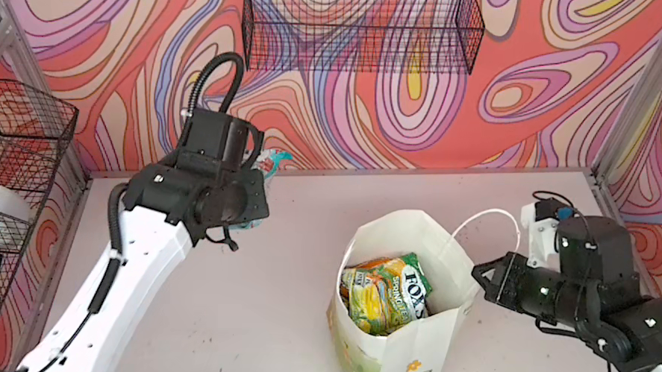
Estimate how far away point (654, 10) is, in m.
0.99
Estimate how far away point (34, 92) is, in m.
0.84
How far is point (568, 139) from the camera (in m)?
1.23
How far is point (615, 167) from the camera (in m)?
1.25
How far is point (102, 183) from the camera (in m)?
1.25
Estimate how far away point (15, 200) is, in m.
0.75
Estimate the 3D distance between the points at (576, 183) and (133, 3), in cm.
99.9
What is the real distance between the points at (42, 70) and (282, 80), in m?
0.46
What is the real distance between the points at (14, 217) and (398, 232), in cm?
53.5
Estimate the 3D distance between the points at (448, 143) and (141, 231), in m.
0.87
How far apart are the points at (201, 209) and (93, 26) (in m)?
0.65
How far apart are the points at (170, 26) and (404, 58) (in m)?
0.45
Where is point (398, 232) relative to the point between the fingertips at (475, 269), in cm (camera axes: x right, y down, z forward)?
-9.8, -5.1, 6.3
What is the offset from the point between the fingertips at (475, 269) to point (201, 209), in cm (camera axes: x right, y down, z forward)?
-33.6, -7.7, -22.5
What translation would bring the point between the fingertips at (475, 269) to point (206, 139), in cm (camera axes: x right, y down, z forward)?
-34.1, -15.4, -17.7
